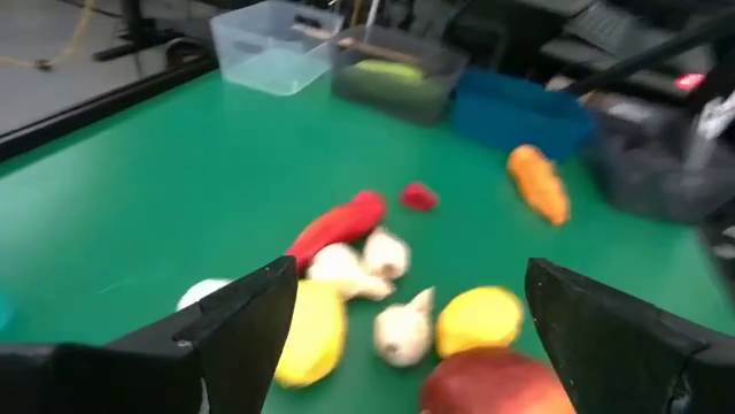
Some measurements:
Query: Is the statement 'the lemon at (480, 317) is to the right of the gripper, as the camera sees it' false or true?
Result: true
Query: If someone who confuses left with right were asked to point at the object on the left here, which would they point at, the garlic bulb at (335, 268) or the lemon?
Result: the lemon
